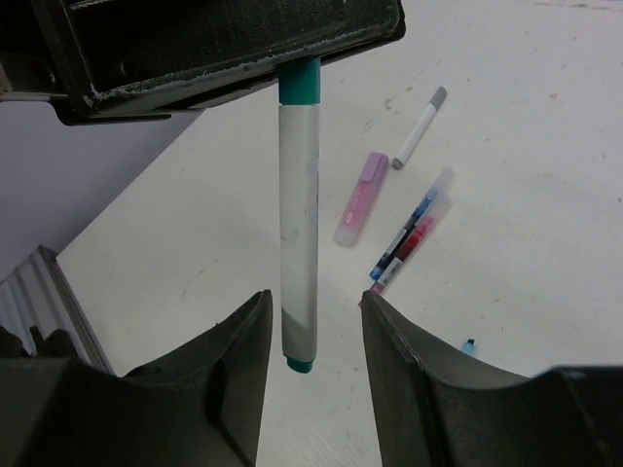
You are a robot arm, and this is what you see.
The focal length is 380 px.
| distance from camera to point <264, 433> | 34 cm |
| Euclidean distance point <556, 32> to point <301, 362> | 51 cm |
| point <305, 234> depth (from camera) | 12 cm |
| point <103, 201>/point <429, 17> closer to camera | Point <429, 17> |
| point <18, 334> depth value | 52 cm |
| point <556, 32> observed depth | 44 cm |
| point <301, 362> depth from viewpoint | 14 cm |
